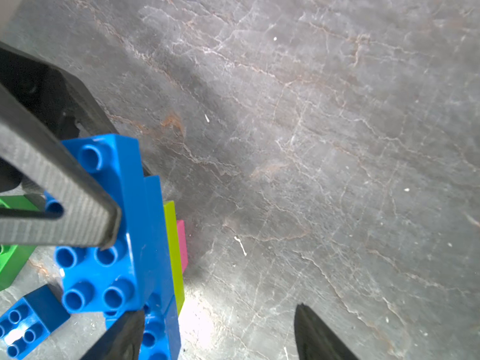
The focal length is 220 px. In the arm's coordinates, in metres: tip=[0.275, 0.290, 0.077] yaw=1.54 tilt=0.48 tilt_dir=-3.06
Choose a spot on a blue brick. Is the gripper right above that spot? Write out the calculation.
Blue brick: at (37, 313)
Spot straight below the gripper: (226, 267)
Error right in the image: about -0.134 m
Error up in the image: about -0.029 m
Image right, in the arm's axes = (cos(yaw), sin(yaw)) = (cos(1.54), sin(1.54)) = (0.031, 1.000)
Image up, in the arm's axes = (-sin(yaw), cos(yaw)) = (-1.000, 0.031)
Move = error right * image right + error up * image up = -0.134 * (0.031, 1.000) + (-0.029) * (-1.000, 0.031) = (0.025, -0.135) m
Target = tip + move = (0.275, 0.290) + (0.025, -0.135) = (0.300, 0.155) m
Distance to move = sqrt(0.025^2 + (-0.135)^2) = 0.137 m
Lined up (within 0.02 m)? 0.137 >= 0.02, so no
